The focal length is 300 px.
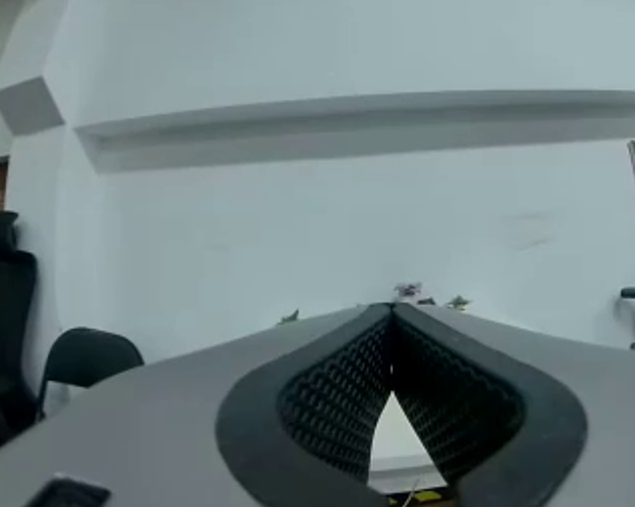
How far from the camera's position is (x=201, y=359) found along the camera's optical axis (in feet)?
0.288

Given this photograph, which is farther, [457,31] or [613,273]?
[613,273]

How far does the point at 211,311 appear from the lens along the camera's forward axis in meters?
1.139

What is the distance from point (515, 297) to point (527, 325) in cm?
11.9

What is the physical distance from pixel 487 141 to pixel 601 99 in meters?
0.546

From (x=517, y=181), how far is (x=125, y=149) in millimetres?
1565

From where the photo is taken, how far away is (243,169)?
1.080 meters

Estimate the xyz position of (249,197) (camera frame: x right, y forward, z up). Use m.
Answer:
(-0.244, 1.083, 0.190)

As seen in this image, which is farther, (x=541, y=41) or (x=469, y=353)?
(x=541, y=41)

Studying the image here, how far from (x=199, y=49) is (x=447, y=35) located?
35.21 inches

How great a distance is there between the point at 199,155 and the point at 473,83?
3.359ft

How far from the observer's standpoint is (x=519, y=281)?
37.18 inches

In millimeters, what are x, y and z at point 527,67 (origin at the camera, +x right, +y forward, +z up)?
(701, 715, 594)

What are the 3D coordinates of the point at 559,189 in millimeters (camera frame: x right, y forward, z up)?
(890, 884, 183)

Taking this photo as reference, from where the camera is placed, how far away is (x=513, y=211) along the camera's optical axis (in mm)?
926

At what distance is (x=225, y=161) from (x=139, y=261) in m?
0.522

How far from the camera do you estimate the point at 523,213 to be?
0.919 metres

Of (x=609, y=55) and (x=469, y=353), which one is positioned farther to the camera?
(x=609, y=55)

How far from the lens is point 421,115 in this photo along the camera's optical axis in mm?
950

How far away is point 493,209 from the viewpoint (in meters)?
0.938

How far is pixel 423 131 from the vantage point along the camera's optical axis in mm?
955
